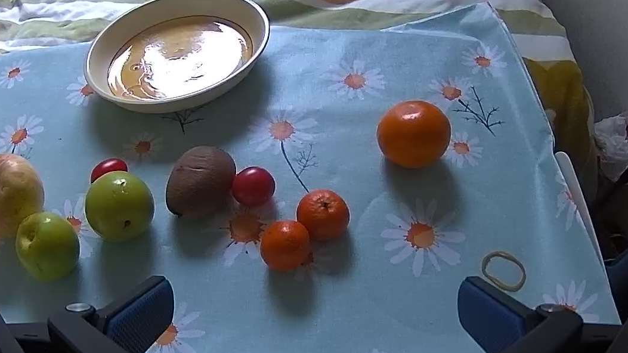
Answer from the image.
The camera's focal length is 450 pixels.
If the bigger orange @ x=411, y=130 were pushed a little toward the right edge of the frame, would it get farther from the centre?
(1) no
(2) yes
Answer: (2) yes
If this photo were rotated 180 degrees, would the bigger orange @ x=411, y=130 end up to the left or right of the brown kiwi?
(1) right
(2) left
Answer: (2) left
Which side of the image is free of the brown kiwi, left or right?
(1) right
(2) left
Answer: (1) right
